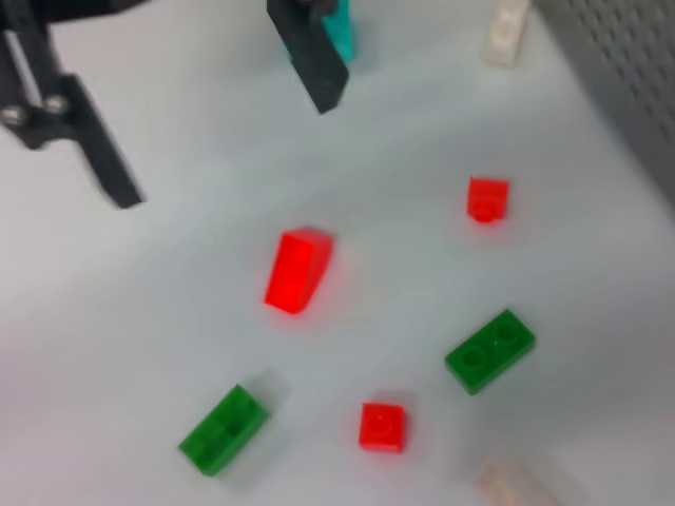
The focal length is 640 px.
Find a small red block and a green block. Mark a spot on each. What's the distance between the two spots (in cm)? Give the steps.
Small red block: at (303, 253), depth ≈ 25.9 cm
Green block: at (504, 339), depth ≈ 24.0 cm
Offset in the image plane ≈ 8.3 cm
Depth offset = 25.9 − 24.0 = 1.9 cm
Total distance = √(offset in the image plane² + depth offset²) = √(8.3² + 1.9²) = 8.5 cm
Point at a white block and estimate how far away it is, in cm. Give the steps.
Pixel: (507, 26)
Opposite edges: (490, 27), (522, 35)
Size in the image = √((522 − 490)² + (35 − 27)²) = 33 px
Real size ≈ 1.6 cm
Depth = focal length × real size ÷ size in the image = 640 × 1.6 ÷ 33 = 31.0 cm
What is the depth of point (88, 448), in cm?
26.1
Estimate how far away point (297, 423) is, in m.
0.250
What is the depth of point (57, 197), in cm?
31.8
